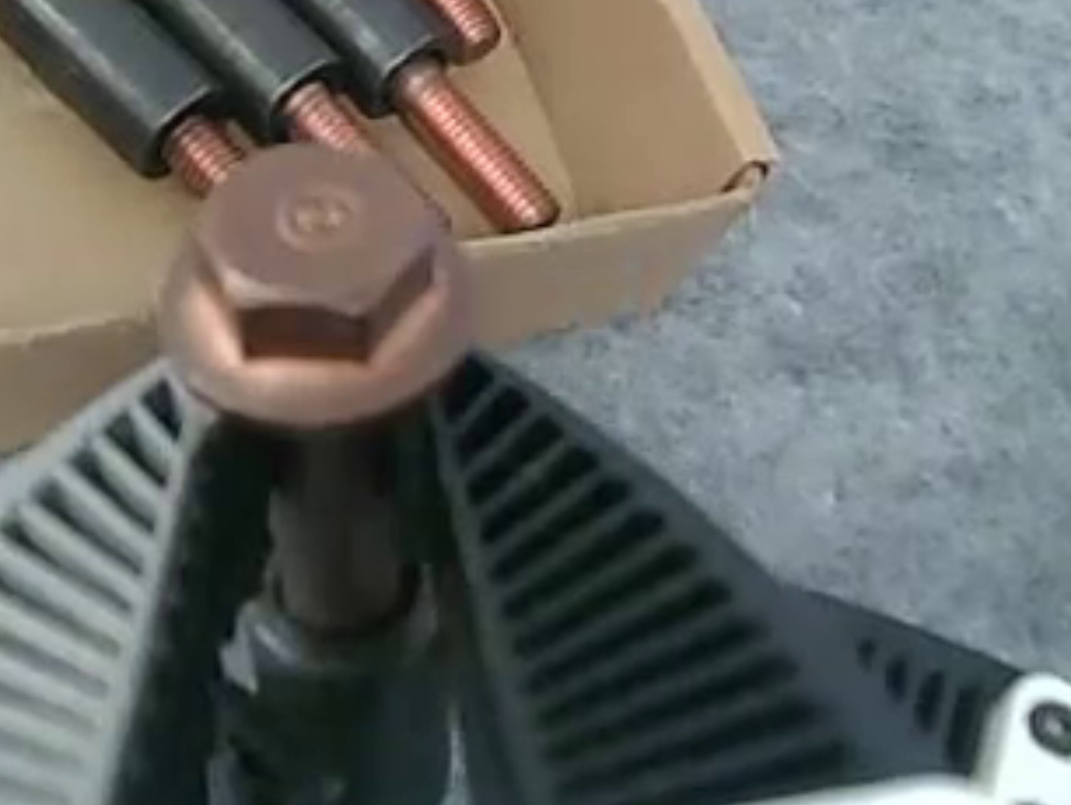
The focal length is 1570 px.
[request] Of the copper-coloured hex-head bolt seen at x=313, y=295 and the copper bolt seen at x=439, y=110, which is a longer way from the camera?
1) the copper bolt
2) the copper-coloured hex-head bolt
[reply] 1
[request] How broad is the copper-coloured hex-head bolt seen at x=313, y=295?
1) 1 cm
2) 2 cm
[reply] 2
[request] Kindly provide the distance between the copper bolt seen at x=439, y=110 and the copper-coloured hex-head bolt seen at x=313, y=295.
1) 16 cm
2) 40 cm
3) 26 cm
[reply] 1
